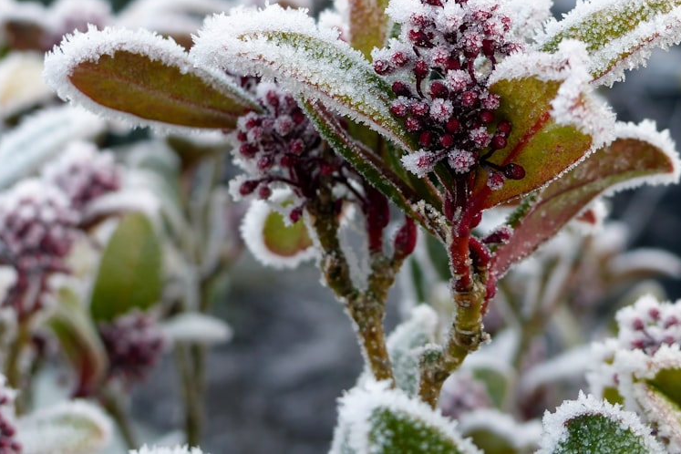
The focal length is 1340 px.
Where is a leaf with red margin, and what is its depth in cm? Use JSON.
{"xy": [142, 80], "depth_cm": 34.2}
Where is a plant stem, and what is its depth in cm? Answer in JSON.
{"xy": [347, 291], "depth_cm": 34.7}
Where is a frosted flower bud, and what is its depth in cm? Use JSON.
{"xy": [33, 239], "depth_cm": 47.7}
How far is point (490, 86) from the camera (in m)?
0.304
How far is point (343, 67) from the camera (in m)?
0.314
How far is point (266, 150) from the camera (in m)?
0.343
